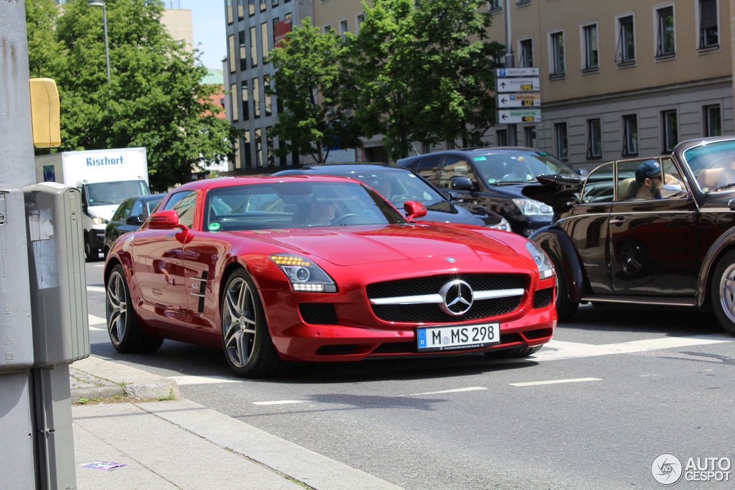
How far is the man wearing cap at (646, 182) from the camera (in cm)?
1012.5
